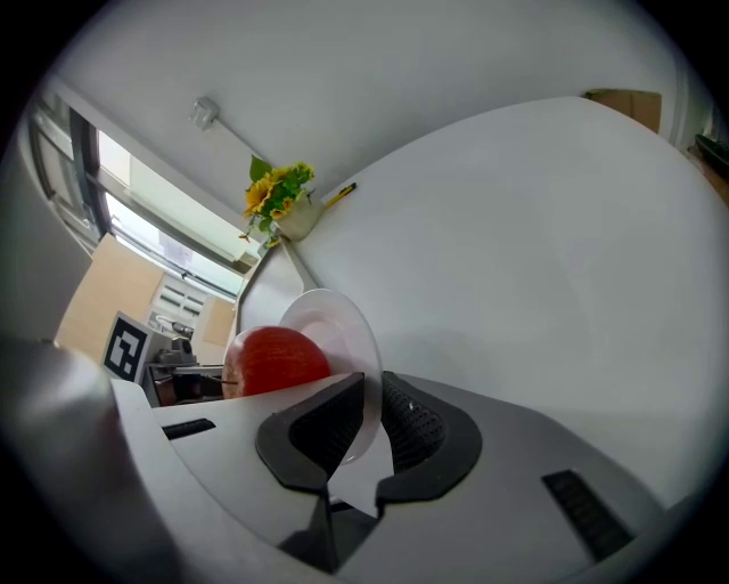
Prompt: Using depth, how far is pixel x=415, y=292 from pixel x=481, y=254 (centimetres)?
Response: ~6.9 centimetres.

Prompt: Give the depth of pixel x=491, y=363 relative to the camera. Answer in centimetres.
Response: ~9.8 centimetres.

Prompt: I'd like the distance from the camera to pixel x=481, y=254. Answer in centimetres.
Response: ~13.4 centimetres.

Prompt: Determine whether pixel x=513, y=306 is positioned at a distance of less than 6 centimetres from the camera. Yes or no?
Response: No.

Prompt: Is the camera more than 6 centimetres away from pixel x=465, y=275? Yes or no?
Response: Yes.

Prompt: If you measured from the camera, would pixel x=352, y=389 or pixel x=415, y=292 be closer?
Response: Pixel x=352, y=389.

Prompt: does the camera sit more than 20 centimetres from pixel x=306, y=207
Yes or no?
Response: Yes.

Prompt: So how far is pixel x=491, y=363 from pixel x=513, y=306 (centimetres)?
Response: ~4.4 centimetres.

